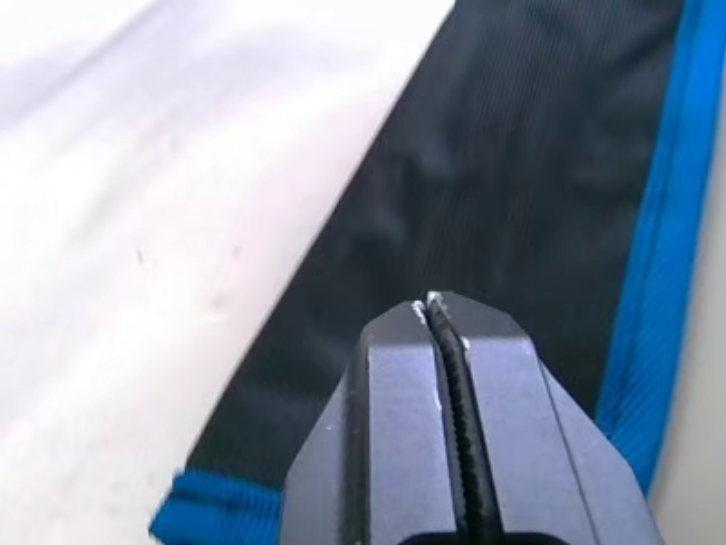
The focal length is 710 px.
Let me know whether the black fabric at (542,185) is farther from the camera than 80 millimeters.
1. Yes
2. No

1

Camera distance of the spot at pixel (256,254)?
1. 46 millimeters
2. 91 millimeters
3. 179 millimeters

3

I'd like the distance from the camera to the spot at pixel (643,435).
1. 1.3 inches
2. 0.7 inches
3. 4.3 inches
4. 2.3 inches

3

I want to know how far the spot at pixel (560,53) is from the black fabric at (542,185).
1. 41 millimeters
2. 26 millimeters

1

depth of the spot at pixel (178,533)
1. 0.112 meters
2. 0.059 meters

1

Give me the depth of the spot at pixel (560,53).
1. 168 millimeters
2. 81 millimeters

1

